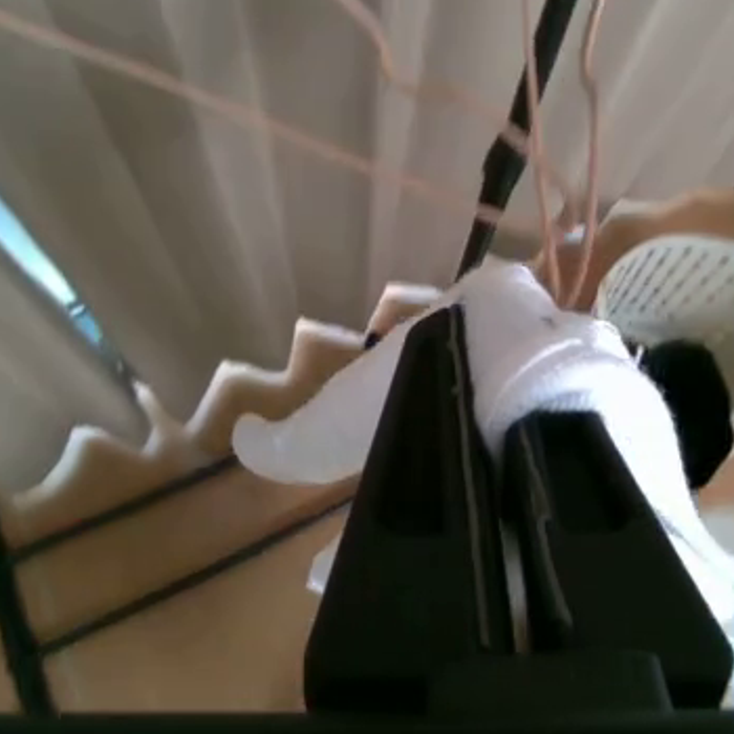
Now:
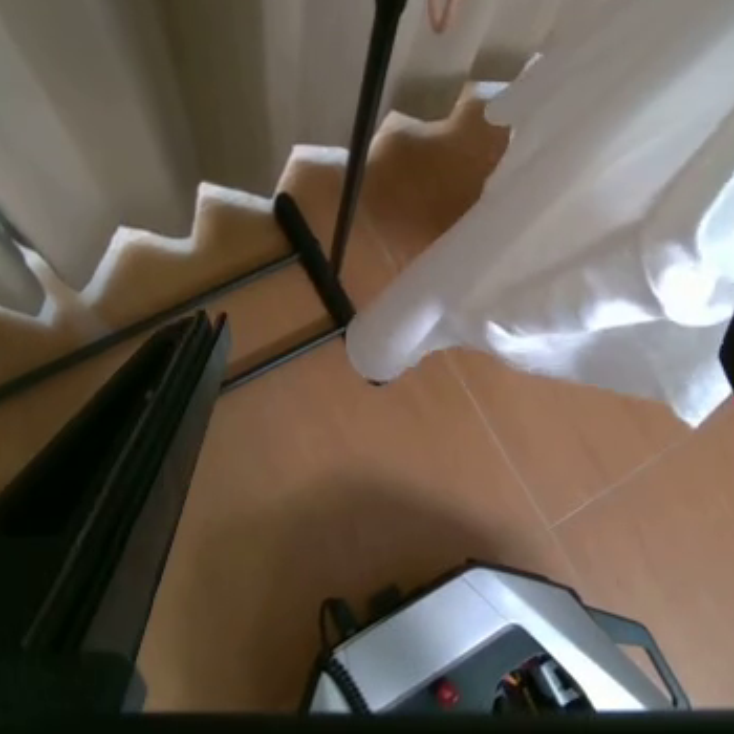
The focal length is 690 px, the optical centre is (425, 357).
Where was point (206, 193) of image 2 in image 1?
[303, 328]
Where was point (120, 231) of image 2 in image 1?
[223, 365]
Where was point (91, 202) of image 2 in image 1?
[198, 337]
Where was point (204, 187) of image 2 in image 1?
[301, 322]
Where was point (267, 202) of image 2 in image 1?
[359, 338]
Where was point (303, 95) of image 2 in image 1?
[397, 241]
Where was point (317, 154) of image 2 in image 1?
[409, 290]
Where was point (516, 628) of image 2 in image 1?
out of view
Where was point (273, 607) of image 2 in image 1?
out of view
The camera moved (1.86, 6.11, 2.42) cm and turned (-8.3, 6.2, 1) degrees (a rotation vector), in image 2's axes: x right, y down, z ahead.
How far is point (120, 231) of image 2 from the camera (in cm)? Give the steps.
Same point in image 1: (223, 365)
Lens distortion: small
Corrected for the turn = (223, 365) rotated by (8.3, -6.2, -1) degrees = (136, 267)
Shift in y = 267 − 231 = 36 px
Pixels from centre = 267 − 357 = -90 px
Depth = (focal length × move down − pixels from centre × move ahead) / shift = (690 × 6.11 − (-90) × 2.42) / 36 = (4215.9 − (-217.8)) / 36 = 4433.7 / 36 = 123.2 cm
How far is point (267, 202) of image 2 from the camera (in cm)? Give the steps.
Same point in image 1: (359, 338)
Lens distortion: small
Corrected for the turn = (359, 338) rotated by (8.3, -6.2, -1) degrees = (280, 237)
Shift in y = 237 − 202 = 35 px
Pixels from centre = 237 − 357 = -120 px
Depth = (focal length × move down − pixels from centre × move ahead) / shift = (690 × 6.11 − (-120) × 2.42) / 35 = (4215.9 − (-290.4)) / 35 = 4506.3 / 35 = 128.8 cm
